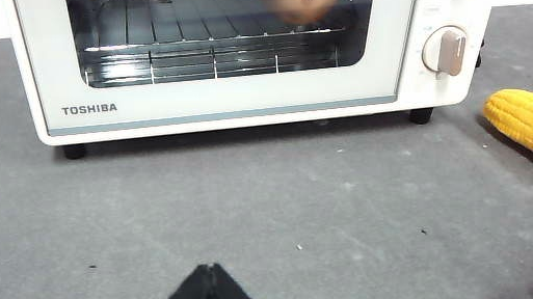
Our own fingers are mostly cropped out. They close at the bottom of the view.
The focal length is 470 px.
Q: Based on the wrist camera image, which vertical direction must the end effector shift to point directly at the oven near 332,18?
Up.
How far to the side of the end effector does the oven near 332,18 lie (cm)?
9.3 cm right.
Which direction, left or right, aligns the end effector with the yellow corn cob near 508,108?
Right.
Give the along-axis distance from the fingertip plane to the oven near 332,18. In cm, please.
27.5 cm.
